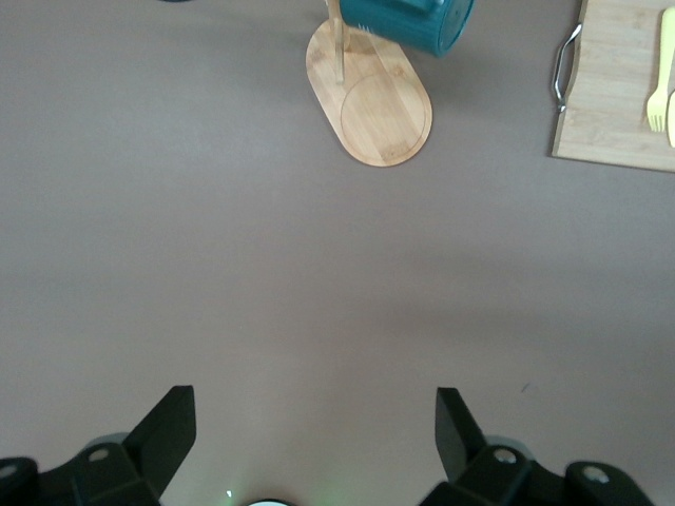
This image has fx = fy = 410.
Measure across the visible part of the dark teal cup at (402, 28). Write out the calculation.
Physical size ≈ 9.6 cm
Edge pixels: (358, 28), (463, 28)
Size in pixels = 463 - 358 = 105 px
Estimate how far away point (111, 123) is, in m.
0.59
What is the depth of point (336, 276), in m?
0.62
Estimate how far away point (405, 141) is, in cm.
58.2
